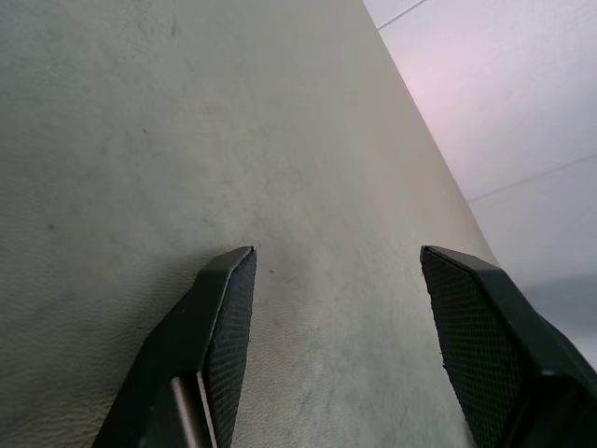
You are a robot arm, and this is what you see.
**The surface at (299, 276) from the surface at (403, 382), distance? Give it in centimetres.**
Looks like 9.0 cm.

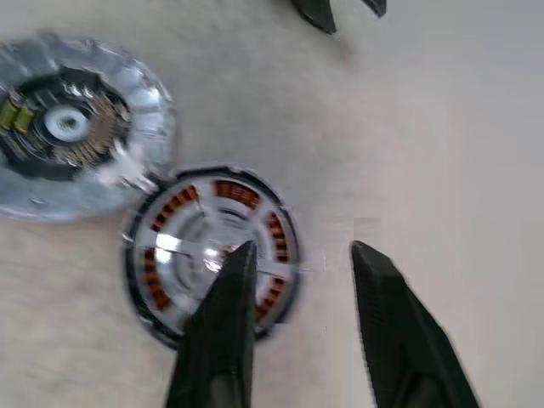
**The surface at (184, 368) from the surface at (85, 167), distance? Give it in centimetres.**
Looks like 11.7 cm.

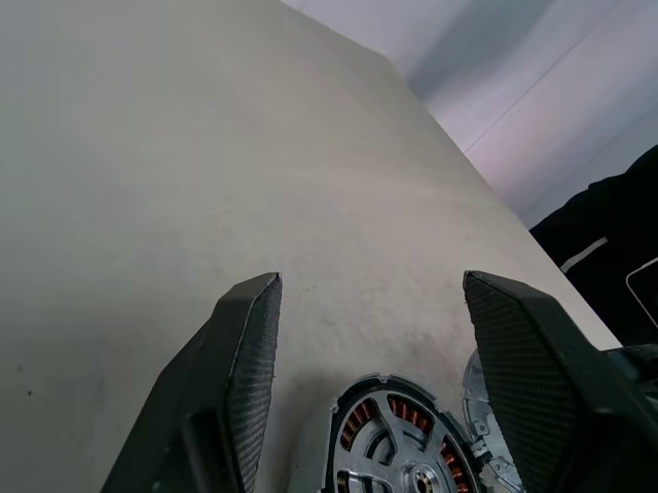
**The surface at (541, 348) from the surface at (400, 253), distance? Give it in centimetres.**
Looks like 26.8 cm.

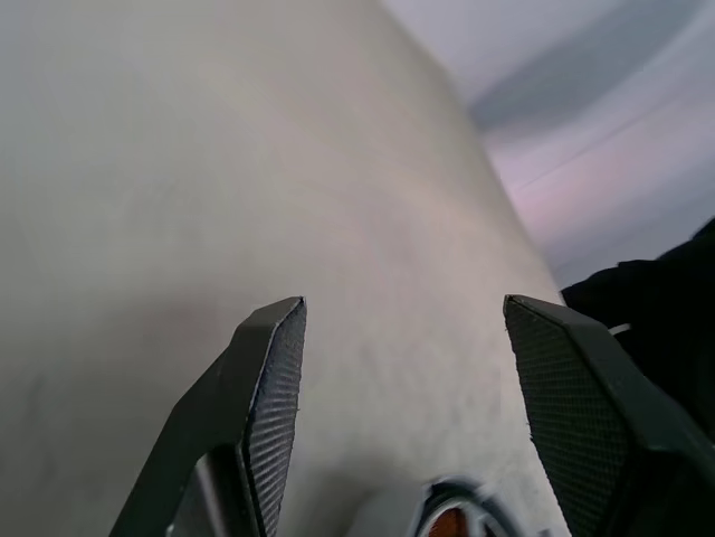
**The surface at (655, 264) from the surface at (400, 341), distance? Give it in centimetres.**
Looks like 82.2 cm.

